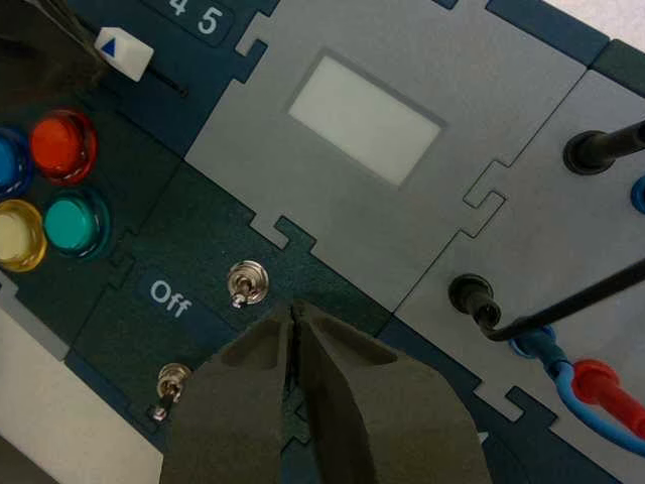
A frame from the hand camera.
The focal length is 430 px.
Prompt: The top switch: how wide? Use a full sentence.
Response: The top switch has a width of 17 millimetres.

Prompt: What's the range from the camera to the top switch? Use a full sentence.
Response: The depth at the top switch is 168 millimetres.

